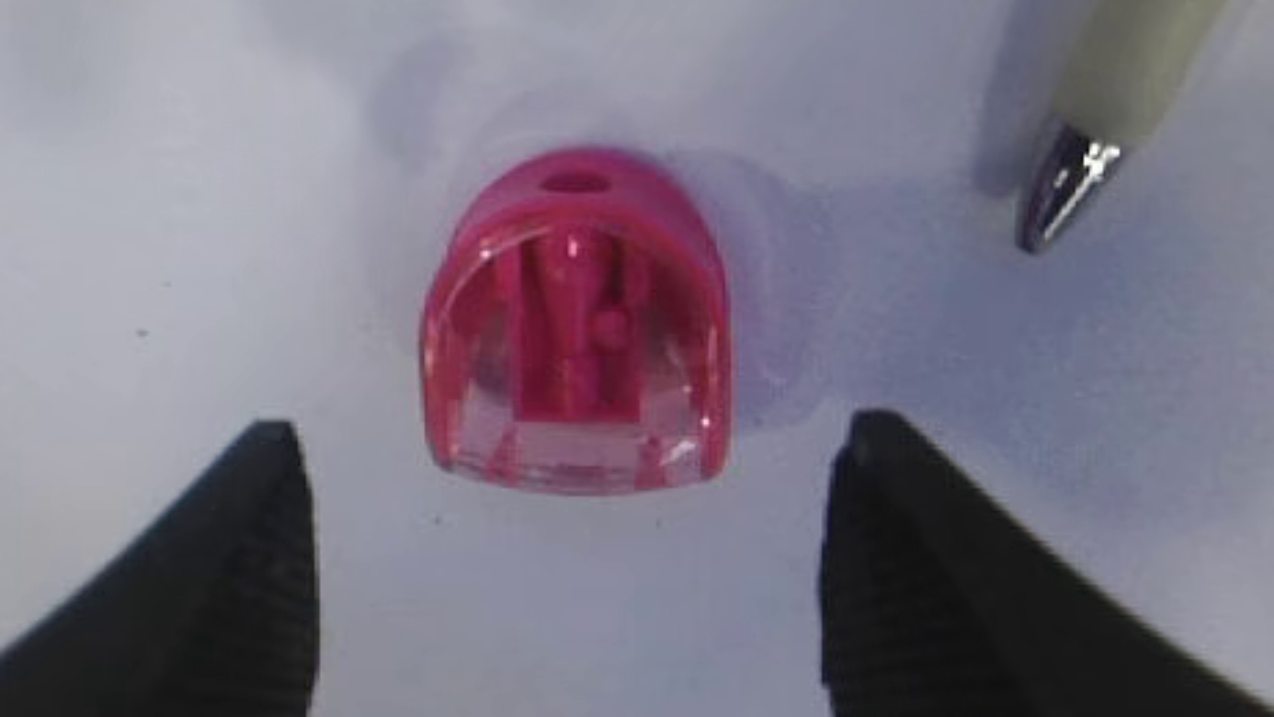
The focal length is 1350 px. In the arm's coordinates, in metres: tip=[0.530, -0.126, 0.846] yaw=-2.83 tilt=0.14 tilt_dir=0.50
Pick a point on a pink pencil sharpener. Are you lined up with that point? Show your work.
Pink pencil sharpener: pixel (574, 321)
Going straight down, the gripper lands at: (596, 266)
Error right in the image ≈ -0.002 m
Error up in the image ≈ -0.008 m
Image right, in the arm's axes = (cos(yaw), sin(yaw)) = (cos(-2.83), sin(-2.83)) = (-0.952, -0.307)
Image up, in the arm's axes = (-sin(yaw), cos(yaw)) = (0.307, -0.952)
Move = error right × image right + error up × image up = -0.002 × (-0.952, -0.307) + (-0.008) × (0.307, -0.952) = (-0.001, 0.008) m
Target = tip + move = (0.530, -0.126) + (-0.001, 0.008) = (0.529, -0.118) m
Distance to move = √((-0.001)² + 0.008²) = 0.008 m
Lined up (within 0.02 m)? 0.008 < 0.02, so yes
